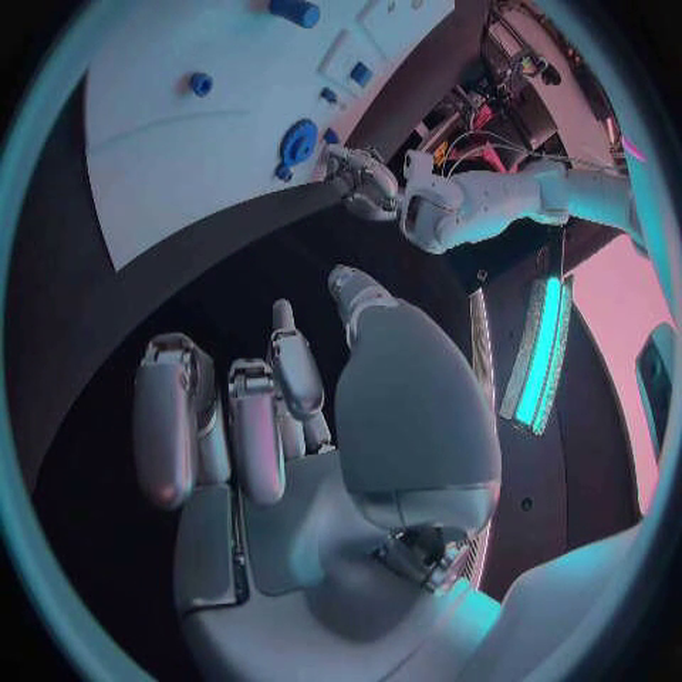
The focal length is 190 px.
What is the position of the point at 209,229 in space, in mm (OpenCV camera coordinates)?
(-175, -124, 216)

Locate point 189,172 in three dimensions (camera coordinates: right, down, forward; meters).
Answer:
(-0.138, -0.128, 0.123)

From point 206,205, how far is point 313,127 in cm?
15.9

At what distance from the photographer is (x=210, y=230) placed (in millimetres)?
221

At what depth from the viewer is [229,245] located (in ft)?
0.94

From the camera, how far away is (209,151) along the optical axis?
125 mm

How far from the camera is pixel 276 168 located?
22.7 centimetres

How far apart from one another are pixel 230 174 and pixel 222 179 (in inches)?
0.46

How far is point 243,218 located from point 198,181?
132 millimetres

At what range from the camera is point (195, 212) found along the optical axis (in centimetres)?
16.7

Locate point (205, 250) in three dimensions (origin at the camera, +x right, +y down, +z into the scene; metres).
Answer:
(-0.198, -0.109, 0.240)

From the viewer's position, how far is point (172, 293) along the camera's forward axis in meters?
0.23

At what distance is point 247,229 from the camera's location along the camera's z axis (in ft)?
0.99

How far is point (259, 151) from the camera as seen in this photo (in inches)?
6.97

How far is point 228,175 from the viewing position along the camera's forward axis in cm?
16.9

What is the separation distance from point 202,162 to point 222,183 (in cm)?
4.5
